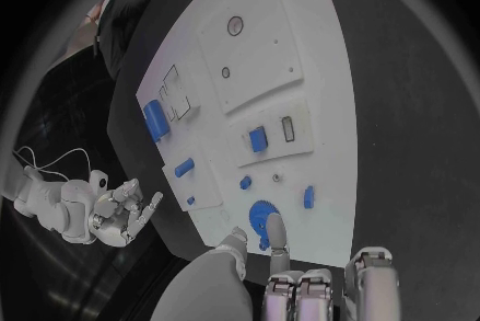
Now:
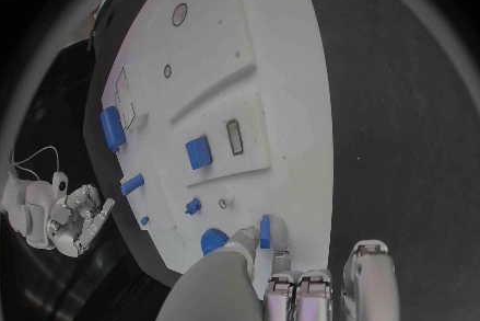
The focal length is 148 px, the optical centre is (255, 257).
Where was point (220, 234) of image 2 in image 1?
[268, 205]
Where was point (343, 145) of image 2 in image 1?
[363, 135]
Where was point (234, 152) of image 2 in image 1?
[287, 140]
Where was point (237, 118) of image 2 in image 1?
[290, 115]
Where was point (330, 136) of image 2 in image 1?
[355, 130]
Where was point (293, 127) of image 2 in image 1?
[330, 123]
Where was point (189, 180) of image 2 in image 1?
[243, 161]
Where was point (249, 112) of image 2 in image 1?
[300, 112]
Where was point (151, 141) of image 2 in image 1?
[202, 130]
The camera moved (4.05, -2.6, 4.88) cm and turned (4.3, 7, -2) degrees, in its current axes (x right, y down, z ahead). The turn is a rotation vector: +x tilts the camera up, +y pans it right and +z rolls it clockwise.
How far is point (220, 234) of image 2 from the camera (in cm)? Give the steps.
Match in image 1: (268, 205)
Lens distortion: too large to triangulate
Depth by eye ≈ 18.6 cm
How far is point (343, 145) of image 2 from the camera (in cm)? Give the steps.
Match in image 1: (363, 135)
Lens distortion: too large to triangulate
Depth by eye ≈ 8.7 cm
